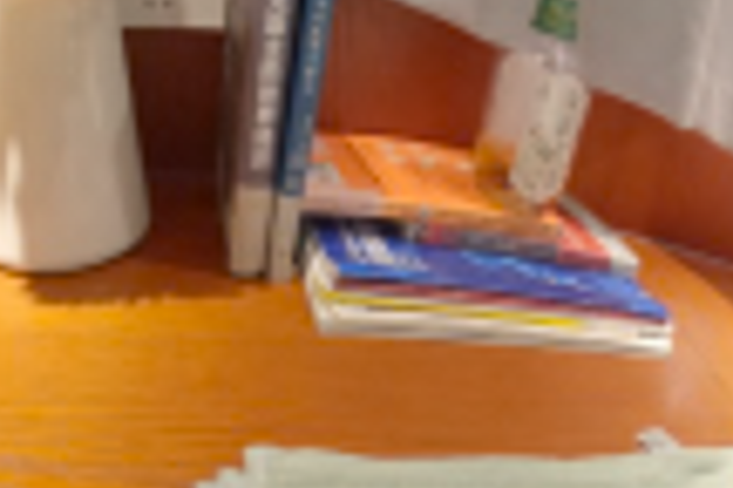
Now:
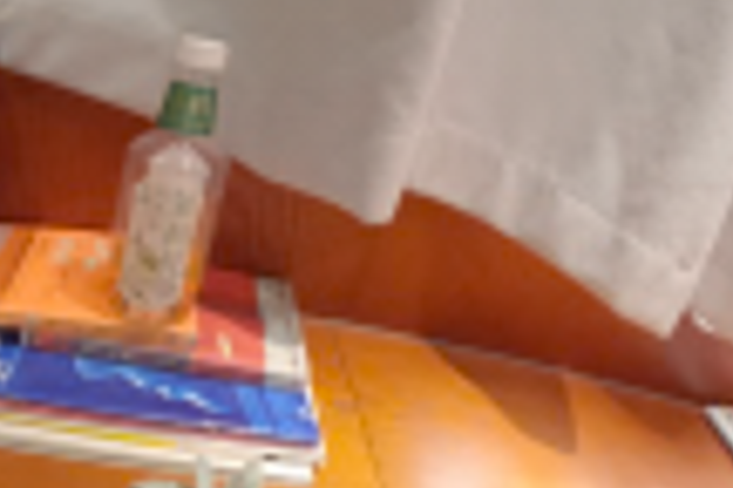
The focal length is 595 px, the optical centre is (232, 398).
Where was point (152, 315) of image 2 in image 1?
[534, 206]
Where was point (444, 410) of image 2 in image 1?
[698, 297]
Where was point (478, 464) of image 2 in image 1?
out of view
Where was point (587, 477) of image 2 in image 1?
out of view
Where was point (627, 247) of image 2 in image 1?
out of view
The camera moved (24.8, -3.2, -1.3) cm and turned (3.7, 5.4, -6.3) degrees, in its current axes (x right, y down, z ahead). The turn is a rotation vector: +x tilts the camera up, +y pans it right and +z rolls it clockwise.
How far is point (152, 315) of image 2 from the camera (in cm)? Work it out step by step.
Same point in image 1: (534, 206)
Lens distortion: too large to triangulate
Estimated depth ~ 41.0 cm
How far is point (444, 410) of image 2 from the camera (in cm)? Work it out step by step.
Same point in image 1: (698, 297)
Lens distortion: too large to triangulate
Estimated depth ~ 52.6 cm
